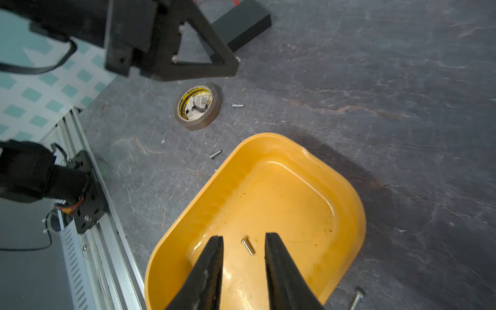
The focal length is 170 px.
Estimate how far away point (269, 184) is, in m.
0.267
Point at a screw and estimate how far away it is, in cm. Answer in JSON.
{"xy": [245, 241], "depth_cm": 24.3}
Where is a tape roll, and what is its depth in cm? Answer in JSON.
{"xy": [197, 109], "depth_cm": 37.2}
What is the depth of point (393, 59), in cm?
27.9
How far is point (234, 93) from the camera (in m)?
0.361
